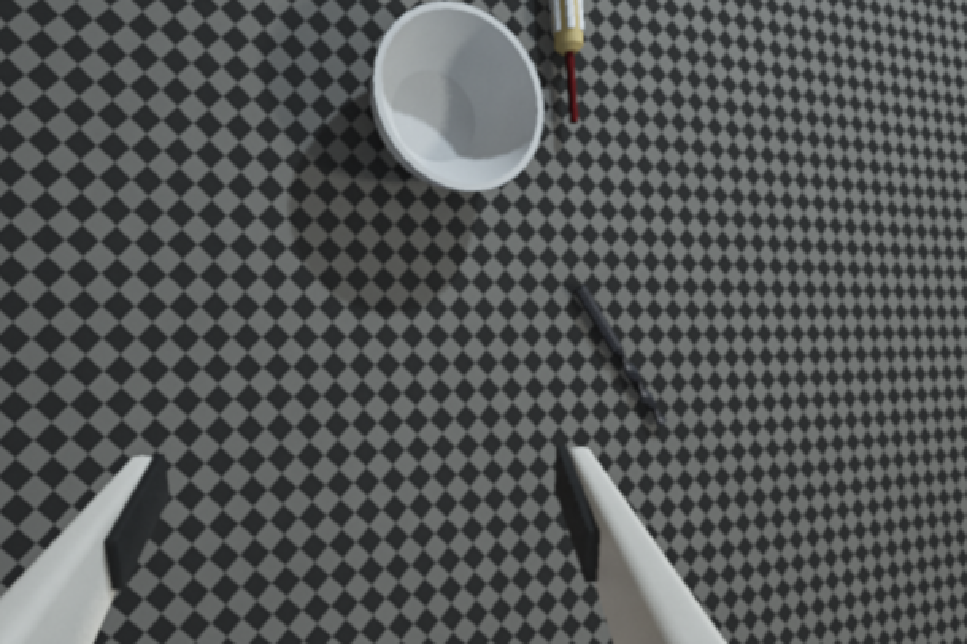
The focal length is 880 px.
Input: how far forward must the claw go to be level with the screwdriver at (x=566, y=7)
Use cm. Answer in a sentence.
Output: Along the gripper's pointing direction, the screwdriver at (x=566, y=7) lies ahead of the fingertips by 33.5 cm.
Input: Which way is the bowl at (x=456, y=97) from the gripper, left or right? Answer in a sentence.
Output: With the gripper as reference, the bowl at (x=456, y=97) sits to the right.
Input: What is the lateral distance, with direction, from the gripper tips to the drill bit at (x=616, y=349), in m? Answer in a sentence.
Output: The off-center distance of the drill bit at (x=616, y=349) from the gripper centerline is 0.119 m to the right.
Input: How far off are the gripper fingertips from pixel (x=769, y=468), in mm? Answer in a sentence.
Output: The Euclidean distance from the gripper fingertips to pixel (x=769, y=468) is 400 mm.
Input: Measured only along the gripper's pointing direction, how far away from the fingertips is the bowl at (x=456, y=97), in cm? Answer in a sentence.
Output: Along where the gripper points, the separation between its tips and the bowl at (x=456, y=97) is 29.7 cm.
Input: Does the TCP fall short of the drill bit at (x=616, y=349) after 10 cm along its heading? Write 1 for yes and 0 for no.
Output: 1
